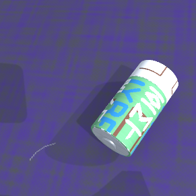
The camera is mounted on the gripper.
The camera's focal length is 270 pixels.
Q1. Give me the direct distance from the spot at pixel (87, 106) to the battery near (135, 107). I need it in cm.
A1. Approximately 4.2 centimeters.

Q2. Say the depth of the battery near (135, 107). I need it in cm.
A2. Its depth is about 14.1 centimeters.

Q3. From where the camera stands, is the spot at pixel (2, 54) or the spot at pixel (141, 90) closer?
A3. That's the spot at pixel (141, 90).

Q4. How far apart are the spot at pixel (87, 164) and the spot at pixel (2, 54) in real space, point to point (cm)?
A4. About 11.0 centimeters.

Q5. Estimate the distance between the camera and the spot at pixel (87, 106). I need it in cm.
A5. Approximately 17.4 centimeters.

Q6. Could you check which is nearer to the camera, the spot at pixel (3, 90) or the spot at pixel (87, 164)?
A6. It's the spot at pixel (87, 164).

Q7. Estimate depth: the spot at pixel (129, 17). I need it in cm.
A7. The depth is 20.9 centimeters.

